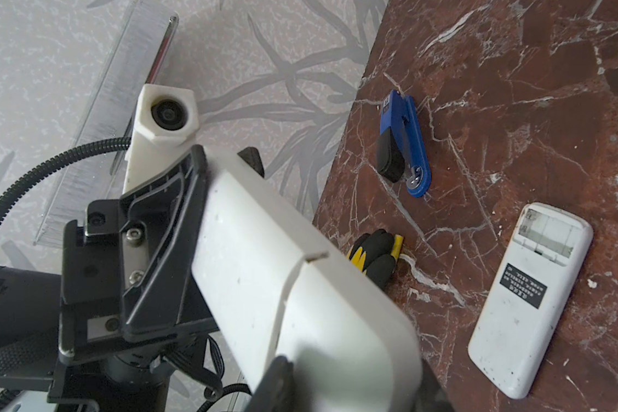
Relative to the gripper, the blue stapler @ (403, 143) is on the right.
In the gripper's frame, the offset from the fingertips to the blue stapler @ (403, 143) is 7.9 cm to the right, 10.3 cm down and 36.3 cm forward.
